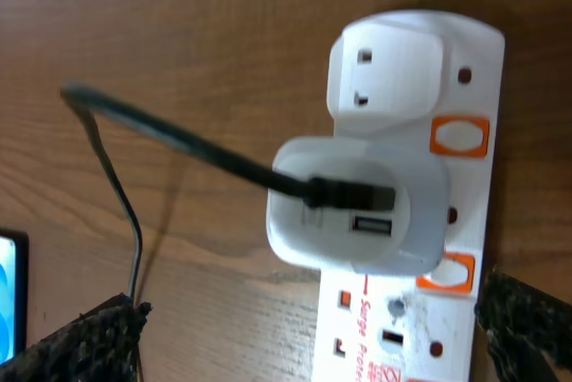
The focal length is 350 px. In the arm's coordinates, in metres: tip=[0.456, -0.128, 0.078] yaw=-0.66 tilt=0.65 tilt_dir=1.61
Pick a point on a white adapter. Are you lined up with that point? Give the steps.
White adapter: pixel (362, 242)
Going straight down, the gripper lands at: (357, 276)
Error right in the picture ~ 0.012 m
Error up in the picture ~ 0.019 m
Picture right, in the arm's axes = (cos(yaw), sin(yaw)) = (cos(-0.66), sin(-0.66)) = (0.790, -0.613)
Picture up, in the arm's axes = (-sin(yaw), cos(yaw)) = (0.613, 0.790)
Move = error right * picture right + error up * picture up = 0.012 * (0.790, -0.613) + 0.019 * (0.613, 0.790) = (0.021, 0.008) m
Target = tip + move = (0.456, -0.128) + (0.021, 0.008) = (0.477, -0.120) m
Length of the move = sqrt(0.021**2 + 0.008**2) = 0.022 m
Lined up (within 0.02 m)? 0.022 >= 0.02, so no
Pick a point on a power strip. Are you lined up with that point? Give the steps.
Power strip: pixel (416, 69)
Going straight down, the gripper lands at: (357, 276)
Error right in the picture ~ 0.026 m
Error up in the picture ~ 0.085 m
Picture right, in the arm's axes = (cos(yaw), sin(yaw)) = (cos(-0.66), sin(-0.66)) = (0.790, -0.613)
Picture up, in the arm's axes = (-sin(yaw), cos(yaw)) = (0.613, 0.790)
Move = error right * picture right + error up * picture up = 0.026 * (0.790, -0.613) + 0.085 * (0.613, 0.790) = (0.073, 0.051) m
Target = tip + move = (0.456, -0.128) + (0.073, 0.051) = (0.529, -0.077) m
Length of the move = sqrt(0.073**2 + 0.051**2) = 0.089 m
Lined up (within 0.02 m)? 0.089 >= 0.02, so no
